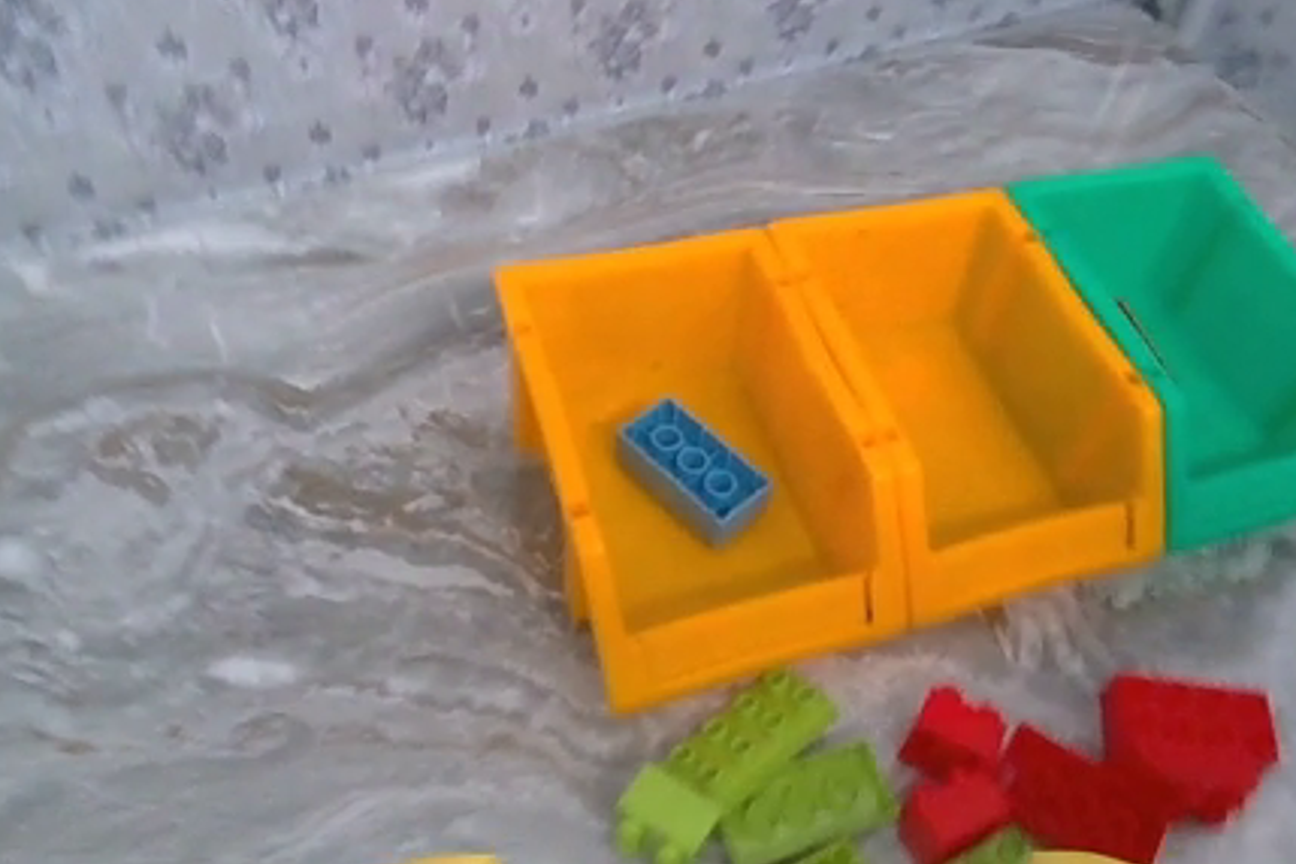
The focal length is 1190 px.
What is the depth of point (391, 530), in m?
0.49
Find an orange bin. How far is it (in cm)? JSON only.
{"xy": [1010, 412], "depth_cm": 56.7}
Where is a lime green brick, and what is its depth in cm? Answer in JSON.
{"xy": [829, 796], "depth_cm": 43.4}
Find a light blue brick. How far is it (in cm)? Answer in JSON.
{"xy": [675, 454], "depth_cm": 50.8}
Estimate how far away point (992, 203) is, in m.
0.55
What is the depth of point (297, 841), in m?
0.41
